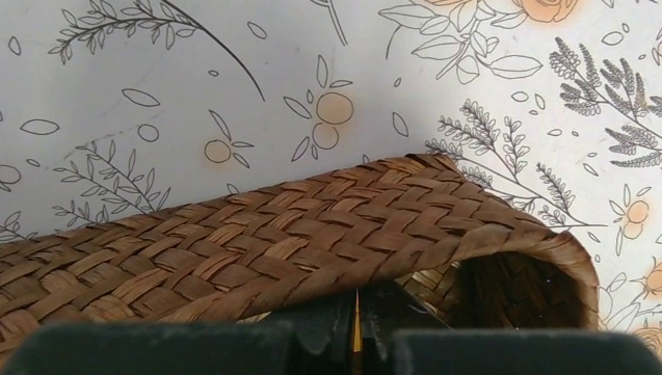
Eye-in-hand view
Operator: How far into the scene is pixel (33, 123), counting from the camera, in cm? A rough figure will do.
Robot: Approximately 14 cm.
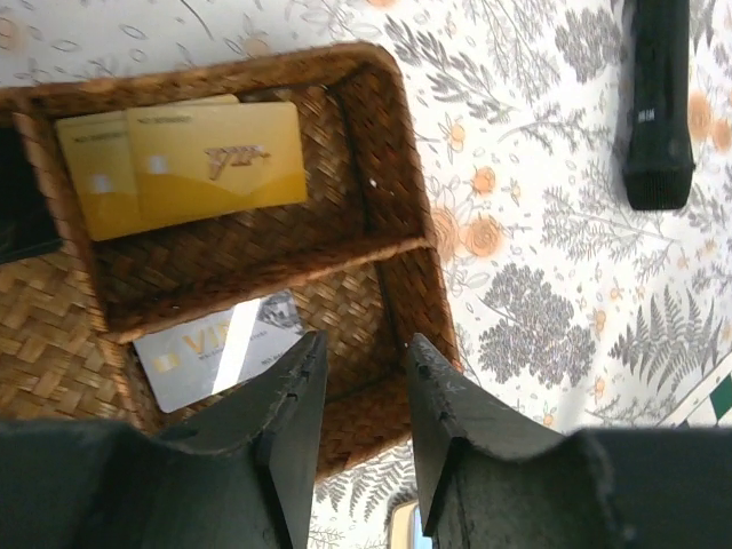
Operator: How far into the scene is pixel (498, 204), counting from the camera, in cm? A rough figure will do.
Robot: Approximately 35 cm.
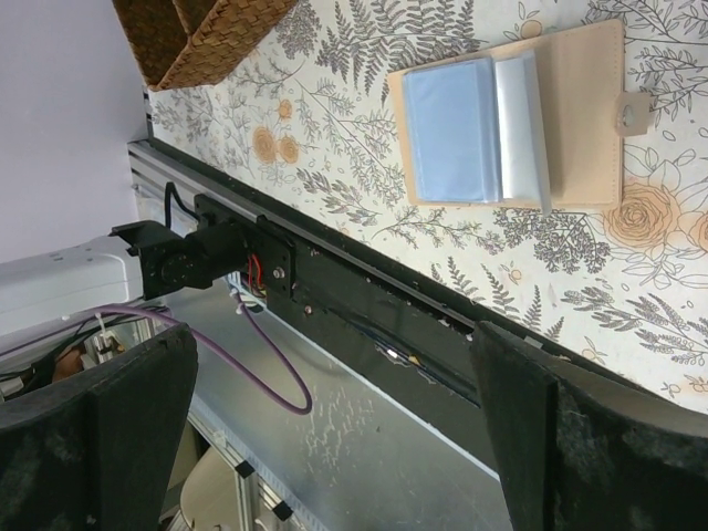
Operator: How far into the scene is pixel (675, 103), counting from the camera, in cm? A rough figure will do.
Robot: Approximately 26 cm.
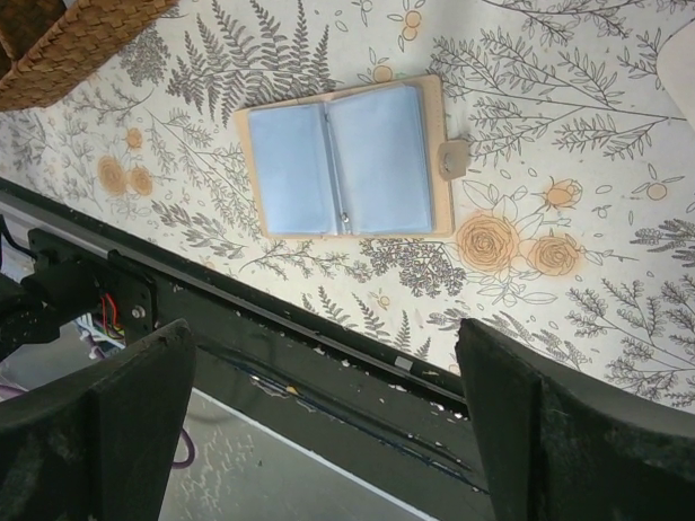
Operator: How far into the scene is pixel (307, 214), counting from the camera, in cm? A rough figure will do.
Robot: Approximately 37 cm.
